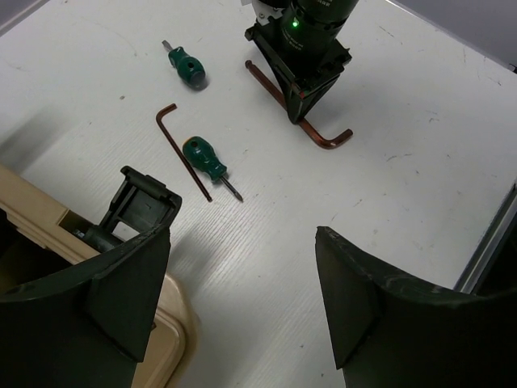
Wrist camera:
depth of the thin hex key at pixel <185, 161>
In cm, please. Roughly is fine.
40 cm

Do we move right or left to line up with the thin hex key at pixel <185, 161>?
Left

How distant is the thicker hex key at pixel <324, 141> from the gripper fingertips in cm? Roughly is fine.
29 cm

